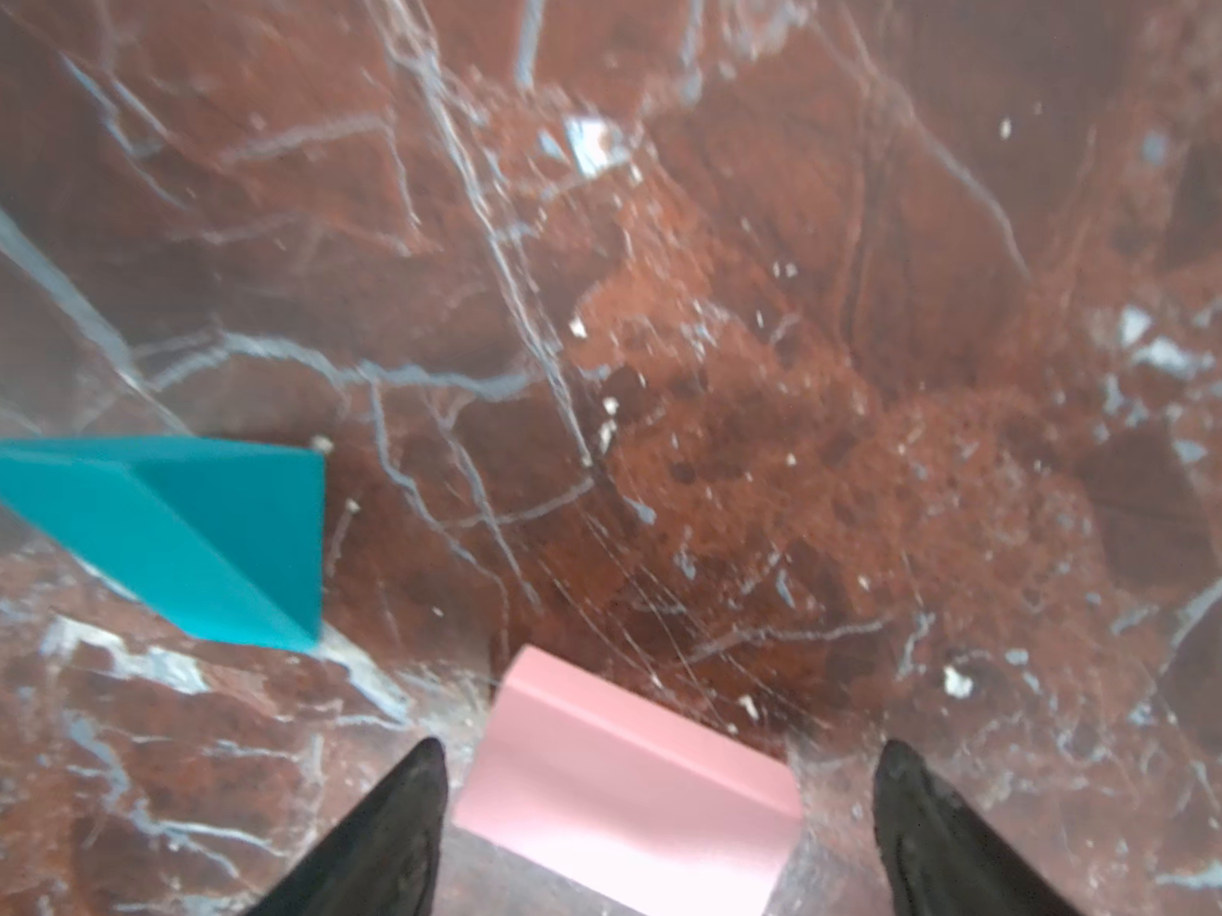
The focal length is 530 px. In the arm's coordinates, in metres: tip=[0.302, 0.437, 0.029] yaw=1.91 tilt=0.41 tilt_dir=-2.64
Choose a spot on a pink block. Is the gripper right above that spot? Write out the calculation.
Pink block: pixel (629, 793)
Spot straight below the gripper: (650, 754)
Error right in the image ≈ -0.004 m
Error up in the image ≈ -0.006 m
Image right, in the arm's axes = (cos(yaw), sin(yaw)) = (cos(1.91), sin(1.91)) = (-0.333, 0.943)
Image up, in the arm's axes = (-sin(yaw), cos(yaw)) = (-0.943, -0.333)
Move = error right × image right + error up × image up = -0.004 × (-0.333, 0.943) + (-0.006) × (-0.943, -0.333) = (0.007, -0.002) m
Target = tip + move = (0.302, 0.437) + (0.007, -0.002) = (0.309, 0.435) m
Length of the move = √(0.007² + (-0.002)²) = 0.007 m
Lined up (within 0.02 m)? 0.007 < 0.02, so yes
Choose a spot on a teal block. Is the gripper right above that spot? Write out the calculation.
Teal block: pixel (190, 540)
Spot straight below the gripper: (650, 754)
Error right in the image ≈ -0.071 m
Error up in the image ≈ 0.040 m
Image right, in the arm's axes = (cos(yaw), sin(yaw)) = (cos(1.91), sin(1.91)) = (-0.333, 0.943)
Image up, in the arm's axes = (-sin(yaw), cos(yaw)) = (-0.943, -0.333)
Move = error right × image right + error up × image up = -0.071 × (-0.333, 0.943) + 0.040 × (-0.943, -0.333) = (-0.014, -0.080) m
Target = tip + move = (0.302, 0.437) + (-0.014, -0.080) = (0.288, 0.357) m
Length of the move = √((-0.014)² + (-0.080)²) = 0.081 m
Lined up (within 0.02 m)? 0.081 ≥ 0.02, so no
